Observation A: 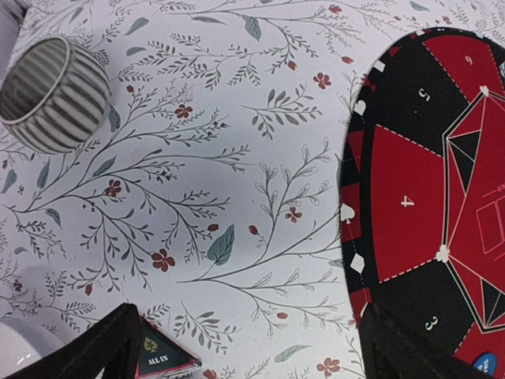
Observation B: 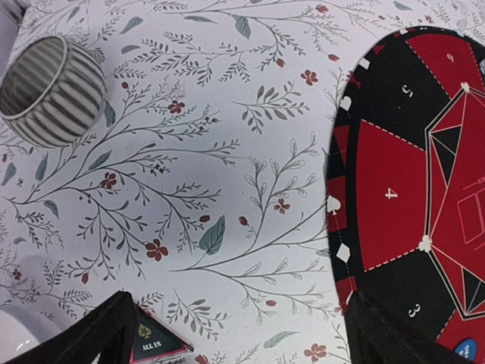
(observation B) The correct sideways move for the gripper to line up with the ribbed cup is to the left.
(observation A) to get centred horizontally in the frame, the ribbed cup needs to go right.
